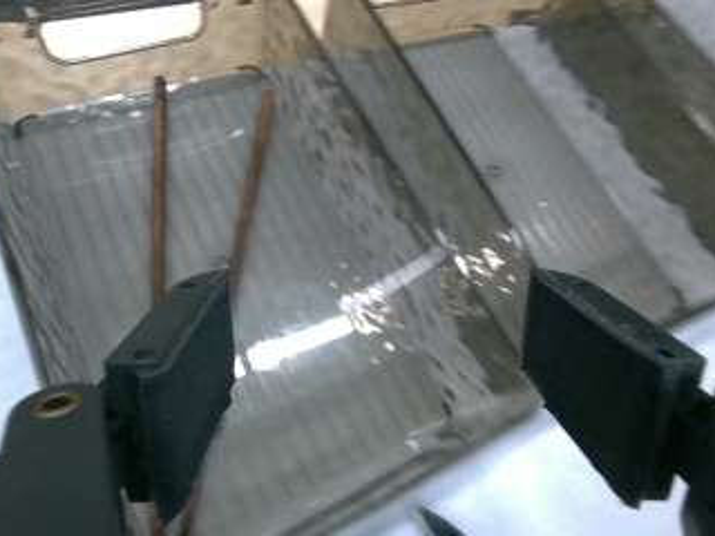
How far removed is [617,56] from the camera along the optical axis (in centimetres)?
30.0

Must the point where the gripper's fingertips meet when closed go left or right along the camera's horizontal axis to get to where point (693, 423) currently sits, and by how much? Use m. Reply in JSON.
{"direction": "right", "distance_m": 0.041}

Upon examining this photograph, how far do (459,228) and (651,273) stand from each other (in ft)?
0.512

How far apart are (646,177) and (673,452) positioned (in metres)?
0.283

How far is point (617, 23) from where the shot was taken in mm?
315

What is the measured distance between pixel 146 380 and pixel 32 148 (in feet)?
0.852

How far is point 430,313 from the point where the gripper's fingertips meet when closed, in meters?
0.120

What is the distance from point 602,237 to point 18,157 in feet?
1.139

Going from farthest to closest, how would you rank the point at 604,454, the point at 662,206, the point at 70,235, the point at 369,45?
the point at 662,206 > the point at 369,45 > the point at 70,235 > the point at 604,454

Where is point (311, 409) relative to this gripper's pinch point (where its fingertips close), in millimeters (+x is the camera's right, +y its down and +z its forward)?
(-28, 60, 117)

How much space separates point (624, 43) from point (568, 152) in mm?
74

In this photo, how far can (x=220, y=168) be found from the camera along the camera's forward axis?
0.910 feet

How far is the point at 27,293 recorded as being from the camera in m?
0.168

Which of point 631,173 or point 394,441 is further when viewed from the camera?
point 631,173

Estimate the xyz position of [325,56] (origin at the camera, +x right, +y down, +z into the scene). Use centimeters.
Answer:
(-1.6, -10.3, 23.7)

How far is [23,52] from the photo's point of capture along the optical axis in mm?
239

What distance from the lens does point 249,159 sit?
284mm

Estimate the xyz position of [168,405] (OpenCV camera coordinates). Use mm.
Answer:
(-27, 19, 67)

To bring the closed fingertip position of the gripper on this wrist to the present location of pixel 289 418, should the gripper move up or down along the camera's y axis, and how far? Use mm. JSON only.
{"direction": "down", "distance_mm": 63}

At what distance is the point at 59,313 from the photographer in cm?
20.5

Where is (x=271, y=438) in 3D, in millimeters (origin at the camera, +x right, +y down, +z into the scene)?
(-40, 79, 222)

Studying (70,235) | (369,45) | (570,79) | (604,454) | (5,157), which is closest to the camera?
(604,454)

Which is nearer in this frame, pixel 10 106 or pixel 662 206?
pixel 10 106

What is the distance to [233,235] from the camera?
0.857ft

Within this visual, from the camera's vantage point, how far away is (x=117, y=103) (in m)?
0.283

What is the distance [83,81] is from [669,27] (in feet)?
1.165

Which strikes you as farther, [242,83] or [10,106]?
[242,83]
